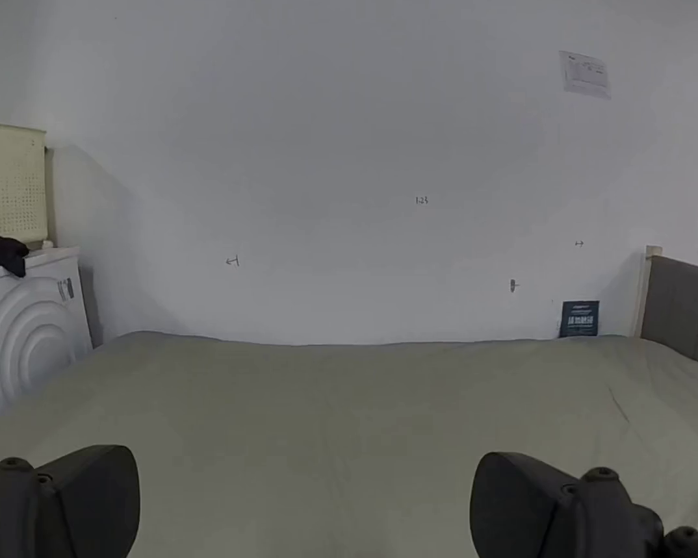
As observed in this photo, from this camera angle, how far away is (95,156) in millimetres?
1172

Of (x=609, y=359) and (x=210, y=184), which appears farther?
(x=210, y=184)

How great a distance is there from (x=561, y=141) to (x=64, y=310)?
185.4 cm

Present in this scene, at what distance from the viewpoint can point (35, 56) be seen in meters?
1.06

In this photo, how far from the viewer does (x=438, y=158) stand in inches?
45.71

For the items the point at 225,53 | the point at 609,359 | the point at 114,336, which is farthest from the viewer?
the point at 114,336

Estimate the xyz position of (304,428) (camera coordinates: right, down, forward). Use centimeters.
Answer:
(-8.6, 30.2, 70.1)

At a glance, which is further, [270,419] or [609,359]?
[609,359]

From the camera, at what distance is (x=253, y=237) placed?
47.90 inches

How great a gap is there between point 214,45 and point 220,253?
2.519 ft

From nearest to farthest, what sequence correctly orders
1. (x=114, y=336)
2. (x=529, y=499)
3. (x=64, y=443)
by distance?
(x=529, y=499)
(x=64, y=443)
(x=114, y=336)

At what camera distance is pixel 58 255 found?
100.4 centimetres

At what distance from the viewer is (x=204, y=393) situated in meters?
0.82

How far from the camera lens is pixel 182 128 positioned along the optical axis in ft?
3.78

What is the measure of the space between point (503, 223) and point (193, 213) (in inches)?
42.28

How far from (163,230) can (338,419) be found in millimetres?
942

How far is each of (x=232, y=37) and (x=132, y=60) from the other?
0.42 meters

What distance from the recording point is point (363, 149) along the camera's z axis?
45.72 inches

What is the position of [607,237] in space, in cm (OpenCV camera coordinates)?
(98.7, -16.2, 118.8)

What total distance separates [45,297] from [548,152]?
70.18 inches

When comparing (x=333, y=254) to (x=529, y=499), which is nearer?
(x=529, y=499)

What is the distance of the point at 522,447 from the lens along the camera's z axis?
616mm

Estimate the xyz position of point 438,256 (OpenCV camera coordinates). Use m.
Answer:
(0.299, -0.076, 1.213)
